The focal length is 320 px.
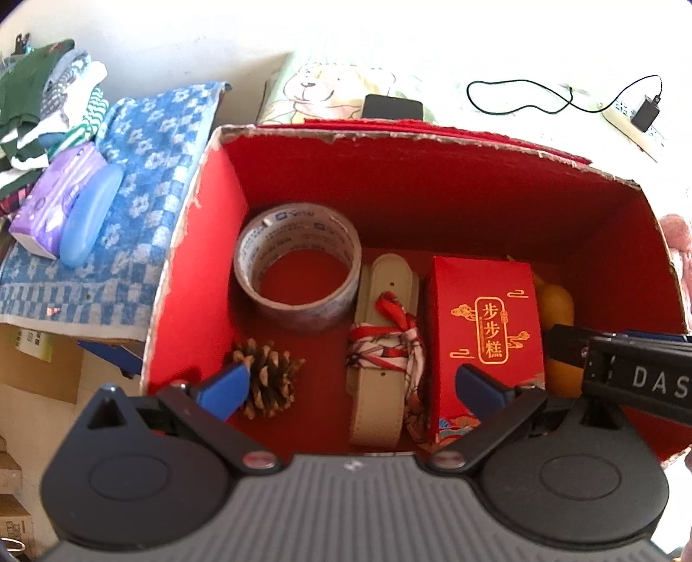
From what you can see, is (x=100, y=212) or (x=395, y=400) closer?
(x=395, y=400)

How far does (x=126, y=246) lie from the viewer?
0.280 meters

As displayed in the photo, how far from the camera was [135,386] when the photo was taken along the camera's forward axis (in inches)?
34.70

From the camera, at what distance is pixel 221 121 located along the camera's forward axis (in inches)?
21.91

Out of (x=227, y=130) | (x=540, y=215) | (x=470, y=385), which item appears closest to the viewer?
(x=470, y=385)

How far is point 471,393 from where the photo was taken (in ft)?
0.380

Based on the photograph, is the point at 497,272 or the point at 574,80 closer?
the point at 497,272

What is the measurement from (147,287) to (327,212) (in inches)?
7.84

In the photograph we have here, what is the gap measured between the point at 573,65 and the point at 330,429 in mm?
687

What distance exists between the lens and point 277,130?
0.151 m

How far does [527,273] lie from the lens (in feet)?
0.700

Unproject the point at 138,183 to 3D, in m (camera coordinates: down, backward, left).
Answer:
(-0.128, -0.316, 0.269)

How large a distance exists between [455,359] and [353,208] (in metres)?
0.120

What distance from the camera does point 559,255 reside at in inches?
9.94

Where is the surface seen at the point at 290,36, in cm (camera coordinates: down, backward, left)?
(-41.1, -40.2, 10.7)

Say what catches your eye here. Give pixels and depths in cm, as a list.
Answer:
- tape roll [299,264]: 25.6 cm
- red carton [216,242]: 16.6 cm
- belt [381,385]: 19.1 cm

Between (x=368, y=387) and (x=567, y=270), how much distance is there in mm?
217

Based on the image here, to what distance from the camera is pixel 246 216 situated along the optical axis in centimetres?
21.2
